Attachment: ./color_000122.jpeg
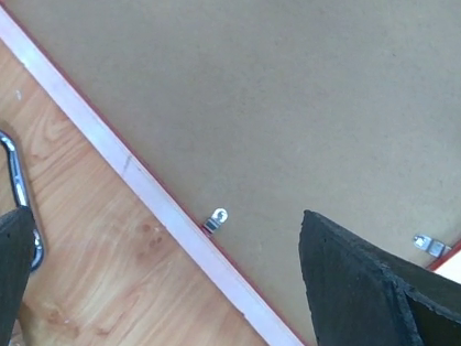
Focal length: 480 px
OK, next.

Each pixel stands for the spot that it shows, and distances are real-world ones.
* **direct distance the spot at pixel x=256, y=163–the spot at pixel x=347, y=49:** 8.7 cm
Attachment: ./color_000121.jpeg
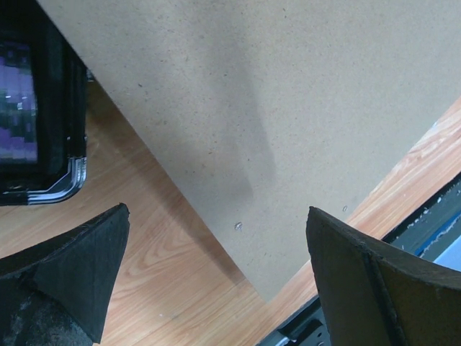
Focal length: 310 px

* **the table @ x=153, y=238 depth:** 18.7 cm
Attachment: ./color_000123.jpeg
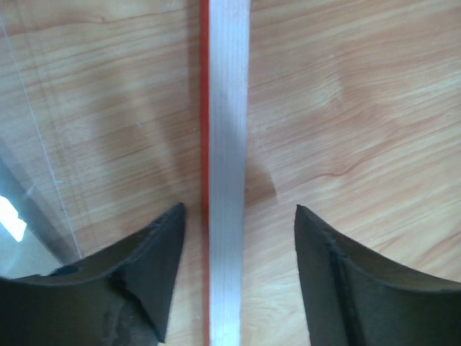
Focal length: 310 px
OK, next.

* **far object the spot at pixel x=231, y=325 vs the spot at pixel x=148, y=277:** The spot at pixel x=231, y=325
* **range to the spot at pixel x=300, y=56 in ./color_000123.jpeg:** 14.8 cm
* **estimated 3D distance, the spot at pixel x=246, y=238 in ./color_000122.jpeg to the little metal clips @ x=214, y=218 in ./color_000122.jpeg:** 2.4 cm
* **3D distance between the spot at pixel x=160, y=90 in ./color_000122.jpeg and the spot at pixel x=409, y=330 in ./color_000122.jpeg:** 24.3 cm
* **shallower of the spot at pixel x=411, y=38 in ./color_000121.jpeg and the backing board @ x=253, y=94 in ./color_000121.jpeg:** The backing board @ x=253, y=94 in ./color_000121.jpeg
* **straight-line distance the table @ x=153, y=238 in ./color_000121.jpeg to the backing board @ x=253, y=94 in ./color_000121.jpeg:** 10.5 cm
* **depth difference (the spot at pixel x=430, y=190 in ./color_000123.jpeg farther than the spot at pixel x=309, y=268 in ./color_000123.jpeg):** 7.5 cm
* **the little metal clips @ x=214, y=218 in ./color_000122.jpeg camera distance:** 30.2 cm
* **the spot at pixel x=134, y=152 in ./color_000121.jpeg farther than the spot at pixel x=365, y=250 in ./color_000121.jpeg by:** 6.7 cm
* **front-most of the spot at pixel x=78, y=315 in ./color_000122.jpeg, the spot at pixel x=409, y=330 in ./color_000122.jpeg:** The spot at pixel x=409, y=330 in ./color_000122.jpeg
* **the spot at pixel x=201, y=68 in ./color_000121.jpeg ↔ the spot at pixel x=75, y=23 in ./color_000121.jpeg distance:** 4.7 cm
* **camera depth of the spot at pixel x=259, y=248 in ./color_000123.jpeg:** 17.3 cm
